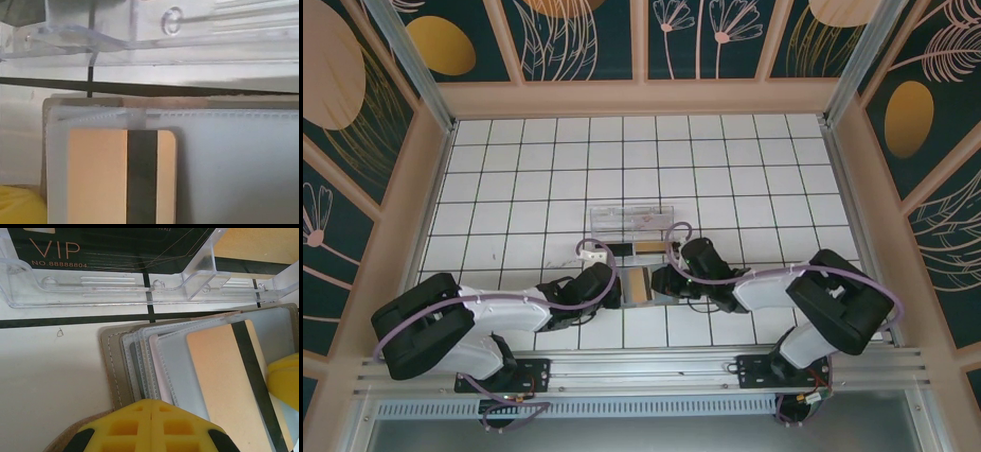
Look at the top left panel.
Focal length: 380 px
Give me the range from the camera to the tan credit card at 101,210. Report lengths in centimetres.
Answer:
About 11.2 cm.
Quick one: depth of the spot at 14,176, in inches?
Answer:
About 8.0 in from the camera.
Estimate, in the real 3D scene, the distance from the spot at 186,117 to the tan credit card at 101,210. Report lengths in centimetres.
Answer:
4.2 cm or so.
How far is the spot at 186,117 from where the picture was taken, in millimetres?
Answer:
Close to 92 mm.
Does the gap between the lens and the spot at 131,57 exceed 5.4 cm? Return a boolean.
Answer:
True
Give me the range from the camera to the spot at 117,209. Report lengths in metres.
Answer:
I'd say 0.106 m.
